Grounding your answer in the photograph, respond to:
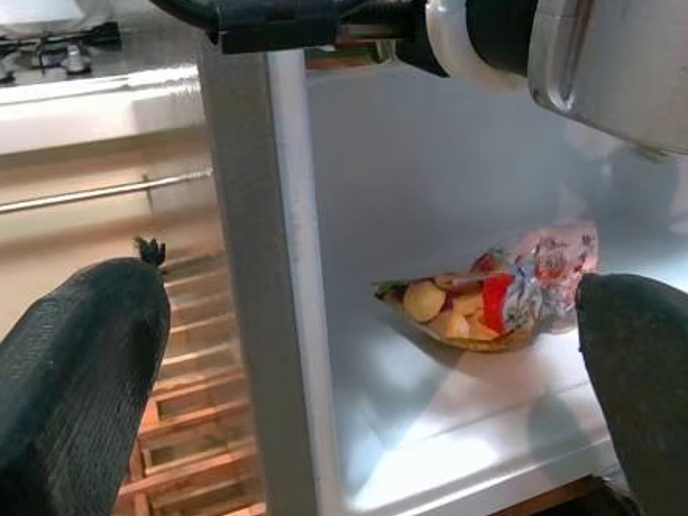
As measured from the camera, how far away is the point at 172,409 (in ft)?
1.431

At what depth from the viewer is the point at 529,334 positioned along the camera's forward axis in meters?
0.388

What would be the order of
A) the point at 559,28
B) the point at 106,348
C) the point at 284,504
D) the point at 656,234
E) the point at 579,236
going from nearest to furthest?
the point at 106,348
the point at 559,28
the point at 284,504
the point at 579,236
the point at 656,234

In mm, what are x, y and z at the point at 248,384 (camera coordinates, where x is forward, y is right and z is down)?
(252, -38, 50)

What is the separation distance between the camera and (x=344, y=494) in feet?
0.991

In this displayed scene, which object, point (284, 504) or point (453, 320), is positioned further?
point (453, 320)

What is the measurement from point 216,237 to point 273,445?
3.63 inches

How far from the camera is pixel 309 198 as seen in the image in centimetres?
23.0

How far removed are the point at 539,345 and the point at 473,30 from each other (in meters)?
0.261

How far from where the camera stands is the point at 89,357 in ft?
0.226

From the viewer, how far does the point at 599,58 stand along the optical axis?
0.517 feet

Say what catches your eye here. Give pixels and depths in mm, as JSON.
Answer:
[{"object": "snack packet", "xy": [495, 298], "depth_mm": 368}]

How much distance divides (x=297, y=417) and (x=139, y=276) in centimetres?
18.8

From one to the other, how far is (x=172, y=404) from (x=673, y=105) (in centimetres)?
38.2

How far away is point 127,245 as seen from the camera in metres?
0.649

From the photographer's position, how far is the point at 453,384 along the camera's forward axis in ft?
1.235

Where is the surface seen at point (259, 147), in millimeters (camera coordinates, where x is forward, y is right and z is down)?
(211, -28, -38)

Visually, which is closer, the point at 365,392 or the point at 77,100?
the point at 365,392
